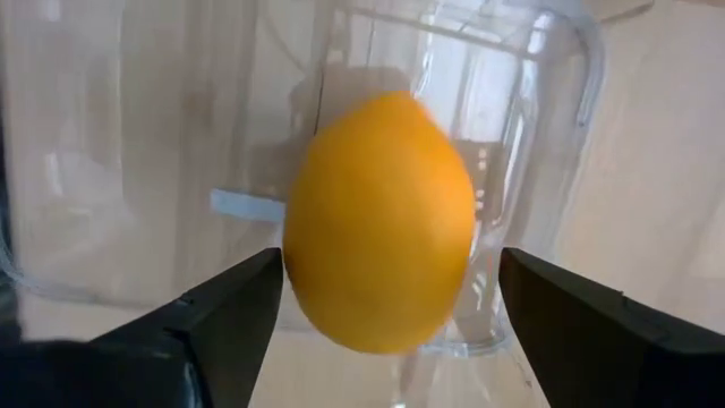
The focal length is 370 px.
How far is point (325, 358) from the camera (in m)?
0.17
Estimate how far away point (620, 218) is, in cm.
14.6
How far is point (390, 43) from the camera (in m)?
0.14
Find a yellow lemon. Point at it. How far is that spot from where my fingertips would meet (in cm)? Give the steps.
Where the fingertips would meet: pixel (395, 266), depth: about 10.9 cm
Yellow lemon: pixel (380, 221), depth: about 9.7 cm
Ahead = object depth - fingertip depth = 9.7 - 10.9 = -1.2 cm
Right of the fingertips: about -0.5 cm
Down from the fingertips: about -1.4 cm
Straight-line distance = sqrt(ahead^2 + right^2 + down^2) = sqrt((-1.2)^2 + (-0.5)^2 + (-1.4)^2) = 1.9 cm
